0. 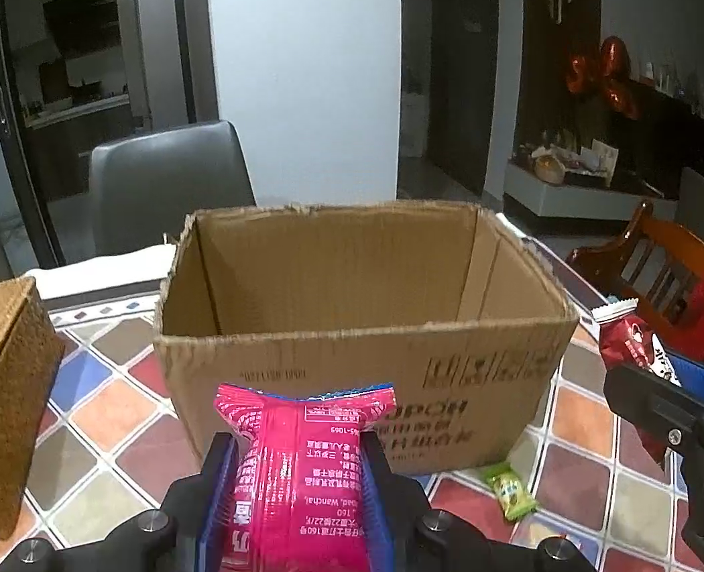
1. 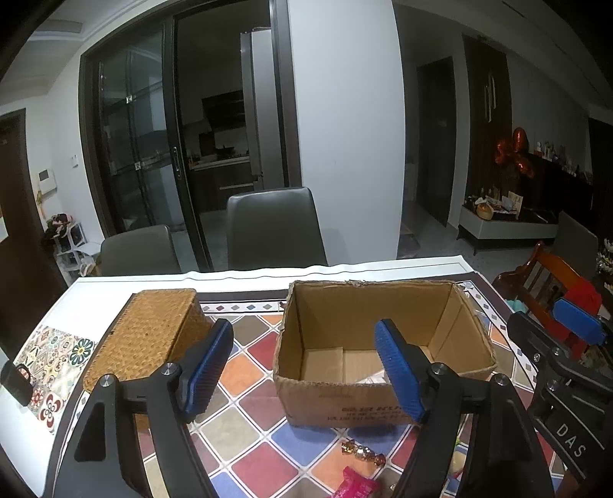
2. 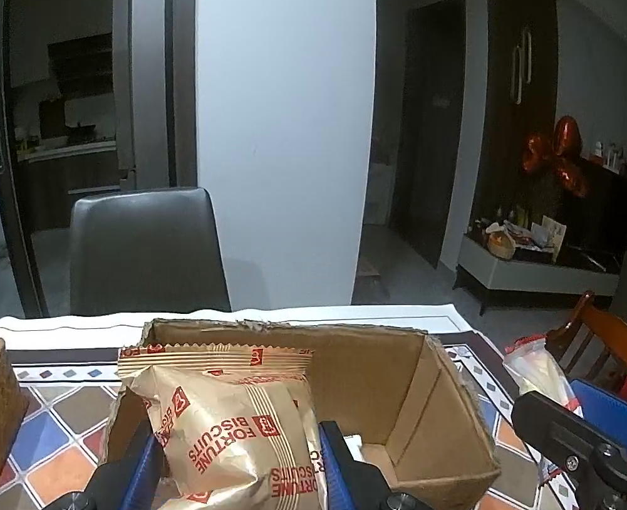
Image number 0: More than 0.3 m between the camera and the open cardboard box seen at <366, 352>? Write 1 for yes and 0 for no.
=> 0
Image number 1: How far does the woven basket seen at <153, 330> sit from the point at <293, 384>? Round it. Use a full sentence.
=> Taking depth into account, the point at <293, 384> and the woven basket seen at <153, 330> are 0.27 m apart.
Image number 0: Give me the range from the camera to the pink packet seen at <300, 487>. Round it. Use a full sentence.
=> The range from the camera to the pink packet seen at <300, 487> is 0.09 m.
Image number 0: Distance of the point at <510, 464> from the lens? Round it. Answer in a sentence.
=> The camera's distance to the point at <510, 464> comes out to 0.29 m.
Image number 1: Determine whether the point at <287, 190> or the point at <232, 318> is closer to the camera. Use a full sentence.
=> Between the point at <287, 190> and the point at <232, 318>, the lens is nearest to the point at <232, 318>.
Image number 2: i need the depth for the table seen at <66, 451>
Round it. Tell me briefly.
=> The depth of the table seen at <66, 451> is 0.30 m.
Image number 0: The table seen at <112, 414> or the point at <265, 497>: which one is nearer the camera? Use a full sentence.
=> Of the table seen at <112, 414> and the point at <265, 497>, nearest the camera position is the point at <265, 497>.
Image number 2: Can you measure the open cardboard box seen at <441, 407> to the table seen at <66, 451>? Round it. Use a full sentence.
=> Measured point to point, the open cardboard box seen at <441, 407> and the table seen at <66, 451> are 0.37 m apart.
